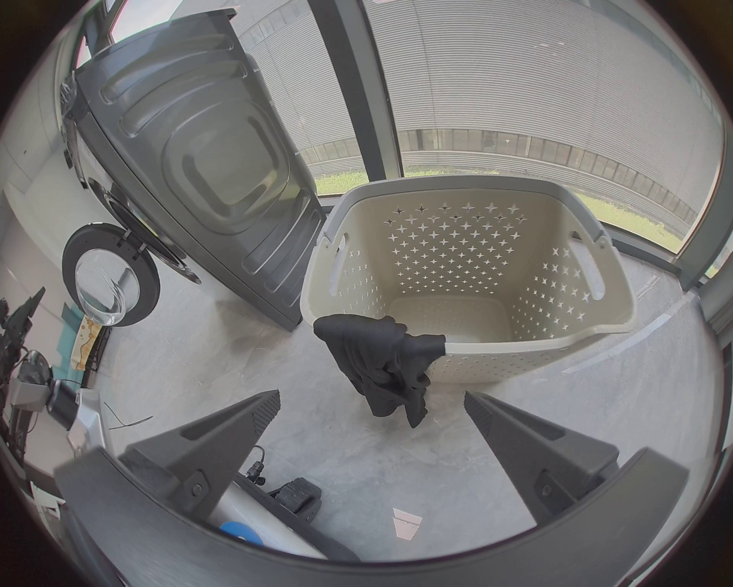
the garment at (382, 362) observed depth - 178 mm.
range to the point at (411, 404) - 292 mm.
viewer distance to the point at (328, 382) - 506 mm.
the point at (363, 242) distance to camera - 368 mm.
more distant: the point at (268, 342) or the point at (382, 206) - The point at (268, 342).
